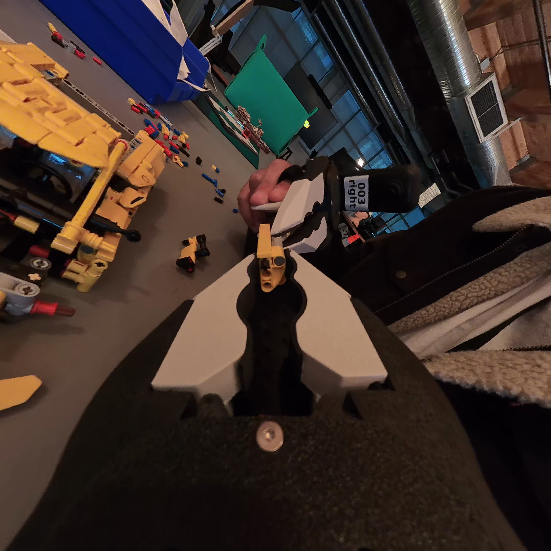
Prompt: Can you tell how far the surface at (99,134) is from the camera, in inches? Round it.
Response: about 5 inches

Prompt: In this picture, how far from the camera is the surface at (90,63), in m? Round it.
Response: about 0.32 metres

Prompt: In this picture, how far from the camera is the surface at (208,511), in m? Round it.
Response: about 0.04 metres

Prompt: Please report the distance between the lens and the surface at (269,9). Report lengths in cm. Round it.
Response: about 483 centimetres

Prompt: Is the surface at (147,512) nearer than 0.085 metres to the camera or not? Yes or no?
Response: yes

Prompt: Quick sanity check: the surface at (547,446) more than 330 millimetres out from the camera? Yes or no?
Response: no

